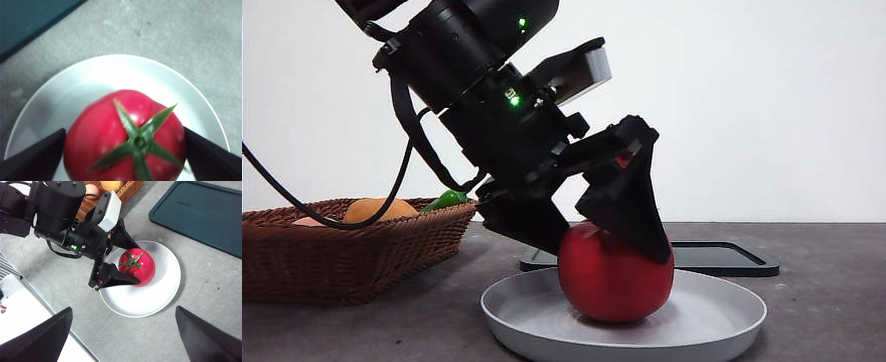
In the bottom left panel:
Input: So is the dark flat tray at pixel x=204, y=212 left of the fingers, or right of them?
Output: right
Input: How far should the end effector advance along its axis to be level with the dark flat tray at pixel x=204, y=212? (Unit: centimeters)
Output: about 32.9 cm
